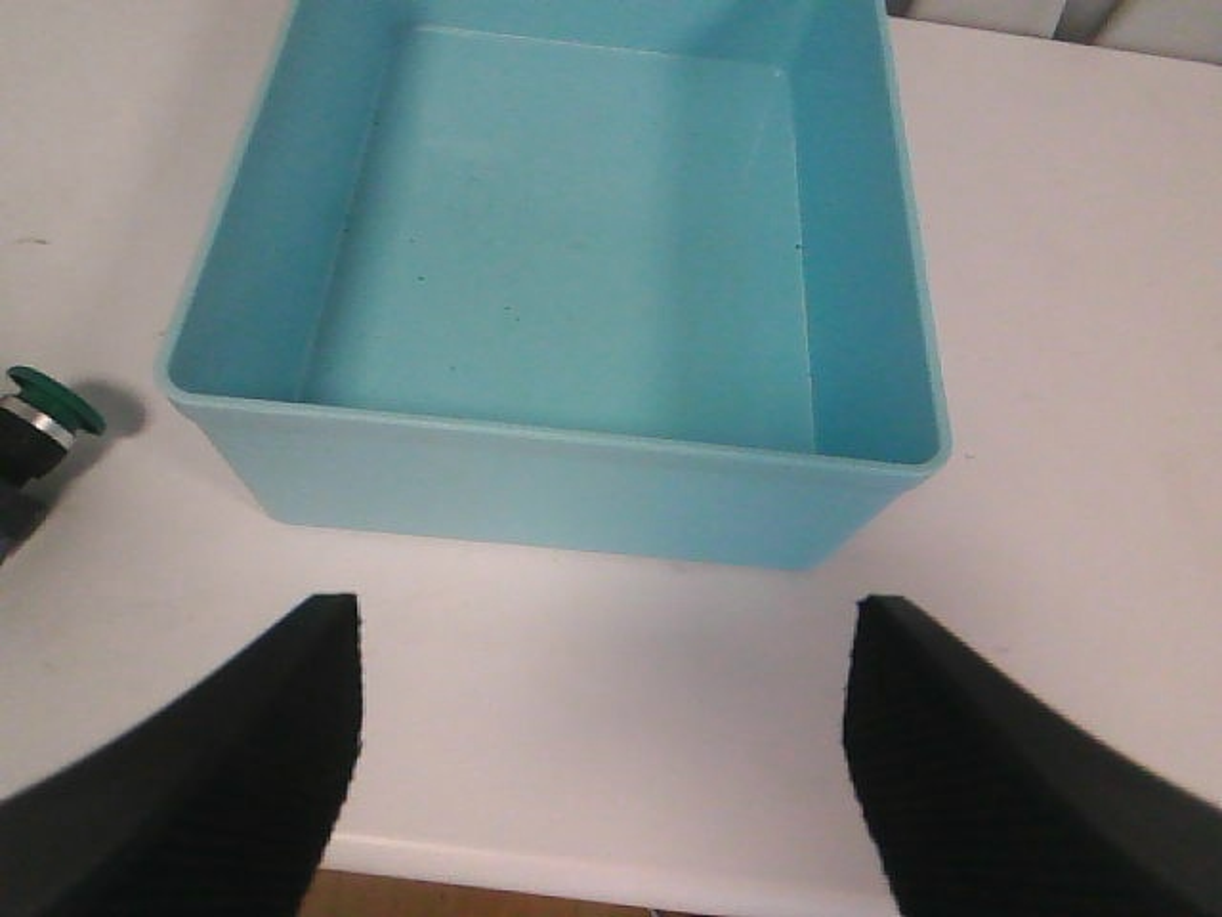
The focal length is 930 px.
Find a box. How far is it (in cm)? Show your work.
Location: (552, 486)
Opposite edges: (195, 284), (923, 284)
Apparent size = 923 − 195 = 728 px
Real size ≈ 23.5 cm
Distance = focal length × real size / apparent size = 930 × 23.5 / 728 = 30.0 cm
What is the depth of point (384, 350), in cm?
39.4
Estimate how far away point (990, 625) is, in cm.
37.2
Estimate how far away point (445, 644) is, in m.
0.341
